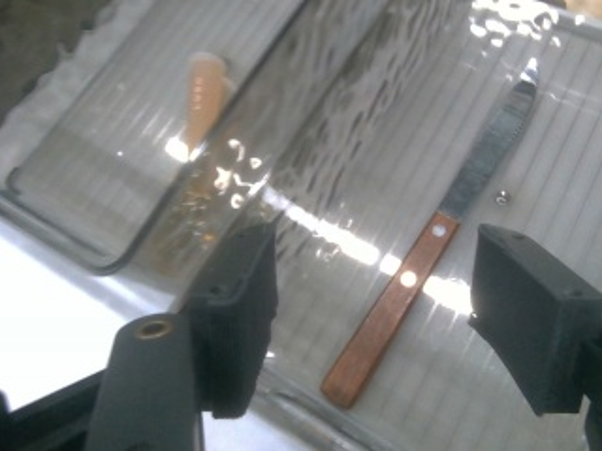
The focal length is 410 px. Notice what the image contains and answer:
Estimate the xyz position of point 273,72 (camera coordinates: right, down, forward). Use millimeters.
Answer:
(-10, -61, 164)

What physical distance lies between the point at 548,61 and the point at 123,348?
0.253 metres

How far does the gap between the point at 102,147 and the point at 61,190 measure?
0.034 meters

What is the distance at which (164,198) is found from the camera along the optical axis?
145 mm

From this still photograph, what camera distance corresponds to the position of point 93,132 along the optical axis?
0.842 feet

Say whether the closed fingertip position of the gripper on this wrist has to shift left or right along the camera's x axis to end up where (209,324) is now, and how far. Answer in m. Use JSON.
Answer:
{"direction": "left", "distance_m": 0.034}

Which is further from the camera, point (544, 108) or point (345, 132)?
point (544, 108)

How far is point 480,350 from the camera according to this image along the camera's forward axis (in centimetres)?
17.8

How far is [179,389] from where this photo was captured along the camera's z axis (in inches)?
2.18

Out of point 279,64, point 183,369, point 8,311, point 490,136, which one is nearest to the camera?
point 183,369

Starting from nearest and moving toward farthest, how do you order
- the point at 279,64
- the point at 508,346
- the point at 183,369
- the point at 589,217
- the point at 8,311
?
the point at 183,369 < the point at 508,346 < the point at 279,64 < the point at 589,217 < the point at 8,311

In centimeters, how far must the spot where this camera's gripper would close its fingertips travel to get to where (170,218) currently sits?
7.6

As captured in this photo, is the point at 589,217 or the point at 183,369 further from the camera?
the point at 589,217

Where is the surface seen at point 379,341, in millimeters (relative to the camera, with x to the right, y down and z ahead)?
(35, 51, 177)

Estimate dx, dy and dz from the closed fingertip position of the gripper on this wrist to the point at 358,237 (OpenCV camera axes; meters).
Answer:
(0.010, 0.000, 0.093)

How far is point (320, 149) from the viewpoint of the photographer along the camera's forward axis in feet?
0.544

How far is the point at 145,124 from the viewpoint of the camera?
0.252 metres

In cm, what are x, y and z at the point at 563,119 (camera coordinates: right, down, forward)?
(14.0, -5.7, 20.6)

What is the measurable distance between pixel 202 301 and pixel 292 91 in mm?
138

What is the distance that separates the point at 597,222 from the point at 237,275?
190mm

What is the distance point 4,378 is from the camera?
0.217 m

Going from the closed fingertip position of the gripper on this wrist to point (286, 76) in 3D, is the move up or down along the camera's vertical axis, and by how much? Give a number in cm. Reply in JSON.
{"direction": "up", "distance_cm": 7.0}

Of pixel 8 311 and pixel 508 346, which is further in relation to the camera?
pixel 8 311

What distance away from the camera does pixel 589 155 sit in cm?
19.7

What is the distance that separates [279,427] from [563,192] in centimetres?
17.3

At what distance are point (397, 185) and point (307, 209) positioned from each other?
5.5 cm

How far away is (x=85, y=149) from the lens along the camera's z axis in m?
0.253
